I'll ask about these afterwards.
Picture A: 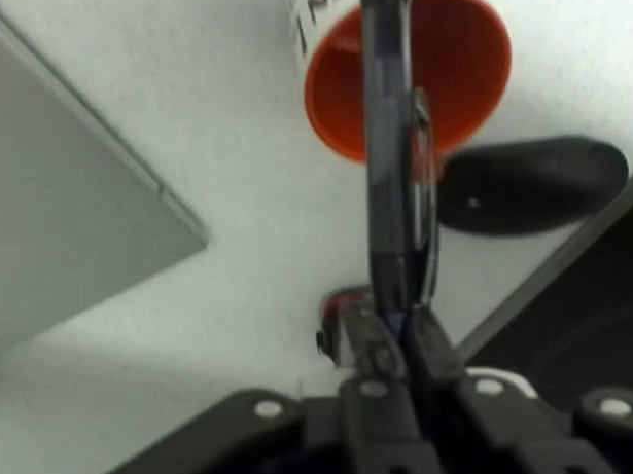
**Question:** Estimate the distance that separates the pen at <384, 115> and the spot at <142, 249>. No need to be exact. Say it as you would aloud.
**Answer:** thirty-three centimetres

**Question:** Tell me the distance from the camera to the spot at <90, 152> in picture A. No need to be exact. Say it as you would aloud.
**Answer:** forty centimetres

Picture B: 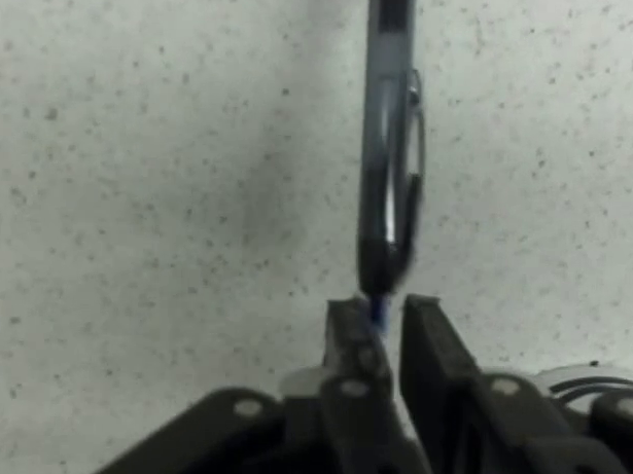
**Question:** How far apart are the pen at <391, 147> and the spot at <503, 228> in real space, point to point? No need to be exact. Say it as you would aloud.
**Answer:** seven centimetres

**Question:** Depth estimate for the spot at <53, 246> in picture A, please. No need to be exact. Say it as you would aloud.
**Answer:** forty-five centimetres

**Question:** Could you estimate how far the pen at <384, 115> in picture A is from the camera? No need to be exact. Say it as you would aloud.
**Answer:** fifteen centimetres

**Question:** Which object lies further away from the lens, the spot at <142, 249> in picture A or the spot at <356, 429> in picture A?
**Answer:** the spot at <142, 249> in picture A

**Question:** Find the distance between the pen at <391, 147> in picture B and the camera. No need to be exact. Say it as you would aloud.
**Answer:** seventeen centimetres

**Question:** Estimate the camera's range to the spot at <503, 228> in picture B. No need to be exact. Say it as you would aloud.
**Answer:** twenty-two centimetres

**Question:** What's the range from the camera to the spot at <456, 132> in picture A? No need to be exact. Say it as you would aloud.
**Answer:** thirty-three centimetres

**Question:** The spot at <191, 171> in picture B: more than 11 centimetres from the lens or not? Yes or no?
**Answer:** yes

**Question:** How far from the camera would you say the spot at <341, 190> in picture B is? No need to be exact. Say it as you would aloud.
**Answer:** twenty-one centimetres

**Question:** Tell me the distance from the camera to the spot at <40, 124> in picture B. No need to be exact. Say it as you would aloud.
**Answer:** nineteen centimetres

